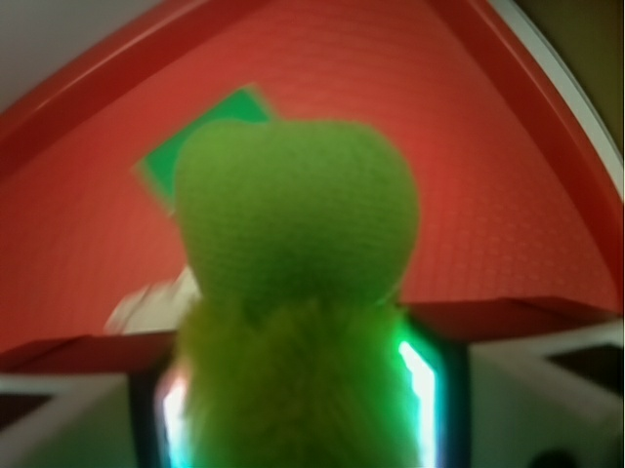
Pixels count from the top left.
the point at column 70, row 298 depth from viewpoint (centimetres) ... 15.1
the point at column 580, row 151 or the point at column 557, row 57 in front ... point at column 580, row 151
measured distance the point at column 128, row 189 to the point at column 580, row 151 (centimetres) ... 22.4
